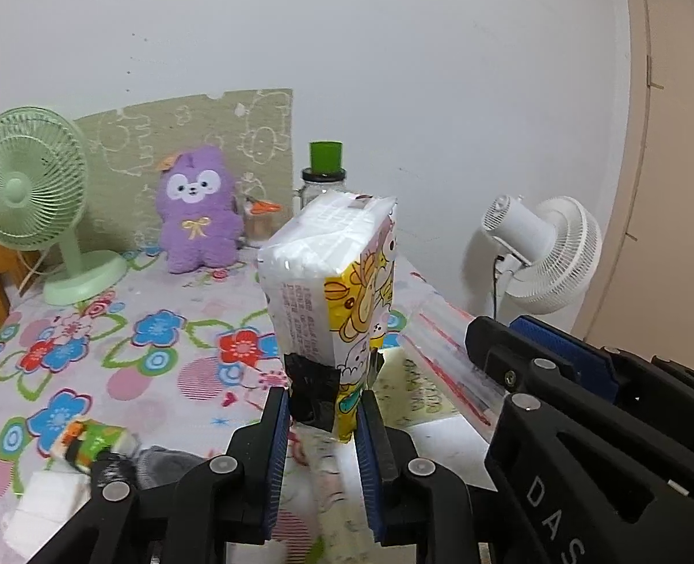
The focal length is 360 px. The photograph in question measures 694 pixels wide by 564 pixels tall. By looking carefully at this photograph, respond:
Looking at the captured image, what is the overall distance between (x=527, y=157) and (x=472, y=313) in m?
0.469

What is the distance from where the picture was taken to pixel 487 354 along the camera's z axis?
119 millimetres

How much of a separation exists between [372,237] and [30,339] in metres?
0.532

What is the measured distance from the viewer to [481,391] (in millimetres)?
124

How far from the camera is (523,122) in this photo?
29.23 inches

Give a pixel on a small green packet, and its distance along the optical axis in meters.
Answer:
[93, 440], 0.215 meters

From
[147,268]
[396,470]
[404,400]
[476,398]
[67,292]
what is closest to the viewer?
[396,470]

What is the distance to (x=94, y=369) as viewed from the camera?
0.324 m

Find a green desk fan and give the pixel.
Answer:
[27, 193]

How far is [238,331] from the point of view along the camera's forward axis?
0.406 meters

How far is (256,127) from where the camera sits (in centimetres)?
59.2

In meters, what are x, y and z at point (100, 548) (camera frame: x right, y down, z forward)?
(-0.045, 0.049, 0.040)

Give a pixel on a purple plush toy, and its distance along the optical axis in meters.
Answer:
[198, 210], 0.514 meters

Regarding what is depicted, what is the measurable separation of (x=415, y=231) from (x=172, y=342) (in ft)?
1.924

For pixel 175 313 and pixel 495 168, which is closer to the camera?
pixel 175 313

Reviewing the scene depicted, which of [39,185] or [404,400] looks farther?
[39,185]

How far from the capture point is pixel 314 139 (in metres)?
0.637

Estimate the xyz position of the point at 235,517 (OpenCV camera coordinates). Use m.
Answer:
(-0.023, 0.050, 0.061)

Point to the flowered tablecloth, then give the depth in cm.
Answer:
[113,354], 35.2 cm

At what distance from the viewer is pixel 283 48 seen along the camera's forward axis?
1.745ft

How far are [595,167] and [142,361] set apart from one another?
4.059 ft

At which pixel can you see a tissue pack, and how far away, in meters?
[335, 285], 0.078 meters
